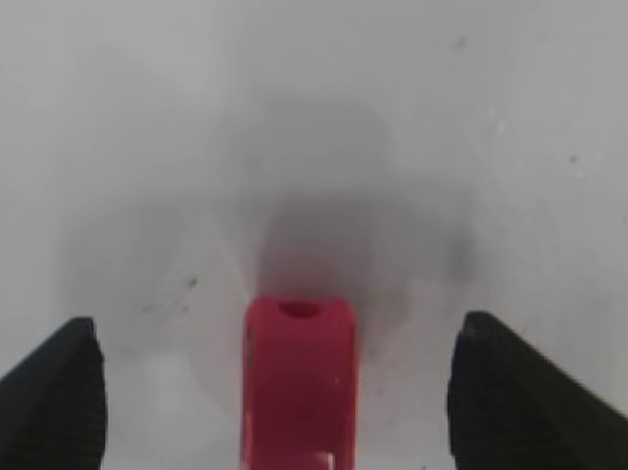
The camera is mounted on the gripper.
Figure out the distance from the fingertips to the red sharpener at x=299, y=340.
0.2 in.
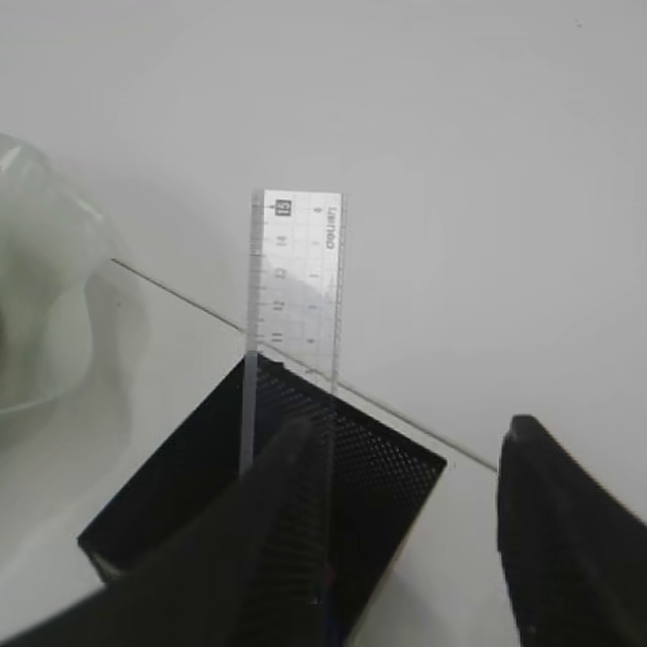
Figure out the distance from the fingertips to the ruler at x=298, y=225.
3.9 in.
